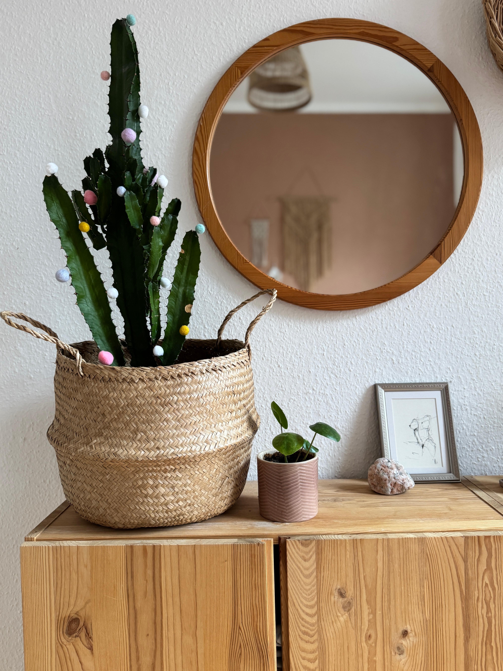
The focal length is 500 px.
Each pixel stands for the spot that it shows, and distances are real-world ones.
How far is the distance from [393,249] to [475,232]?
0.19 metres

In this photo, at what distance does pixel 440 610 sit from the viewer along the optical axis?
2.61ft

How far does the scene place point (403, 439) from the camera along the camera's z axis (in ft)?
3.53

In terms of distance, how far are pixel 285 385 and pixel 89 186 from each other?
57cm

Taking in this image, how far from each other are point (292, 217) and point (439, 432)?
0.56 m

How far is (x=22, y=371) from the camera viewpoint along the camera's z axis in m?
1.10

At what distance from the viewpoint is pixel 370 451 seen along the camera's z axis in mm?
1121

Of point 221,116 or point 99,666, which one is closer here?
point 99,666

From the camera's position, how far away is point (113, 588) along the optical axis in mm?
784

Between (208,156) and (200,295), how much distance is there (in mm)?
296

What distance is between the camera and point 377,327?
112cm

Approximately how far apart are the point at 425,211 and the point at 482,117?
24 cm

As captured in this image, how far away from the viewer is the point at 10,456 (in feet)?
3.64

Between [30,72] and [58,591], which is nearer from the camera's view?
[58,591]

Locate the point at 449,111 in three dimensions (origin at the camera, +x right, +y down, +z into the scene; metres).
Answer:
(0.42, -0.48, 1.08)

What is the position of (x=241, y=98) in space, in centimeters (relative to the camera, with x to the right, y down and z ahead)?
(-2, -50, 106)

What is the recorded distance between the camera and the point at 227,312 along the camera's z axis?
3.63ft

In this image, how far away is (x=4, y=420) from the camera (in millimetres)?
1105

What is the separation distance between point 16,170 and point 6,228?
0.42 feet

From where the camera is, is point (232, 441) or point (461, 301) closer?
point (232, 441)

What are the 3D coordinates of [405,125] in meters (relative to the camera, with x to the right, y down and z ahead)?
(0.33, -0.45, 1.08)
